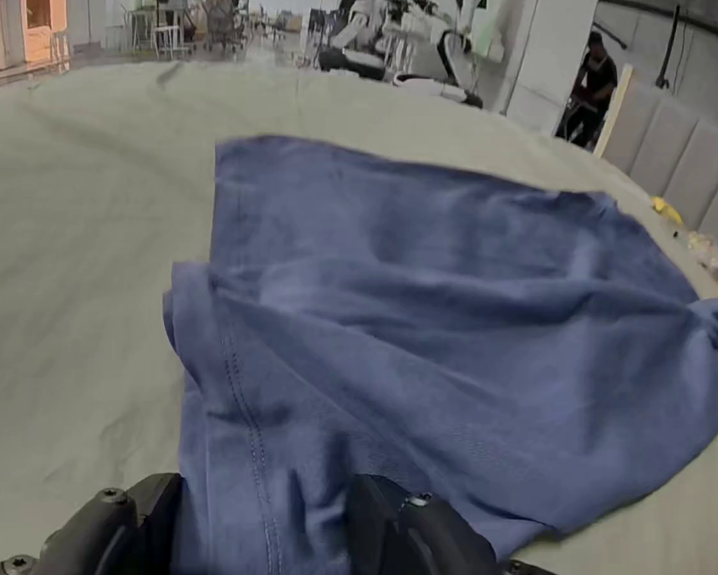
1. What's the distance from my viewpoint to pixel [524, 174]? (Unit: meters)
0.486 m
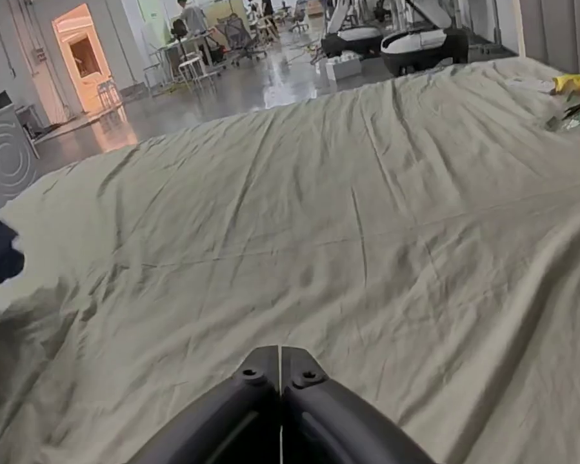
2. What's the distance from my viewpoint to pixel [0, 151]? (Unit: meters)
2.179 m
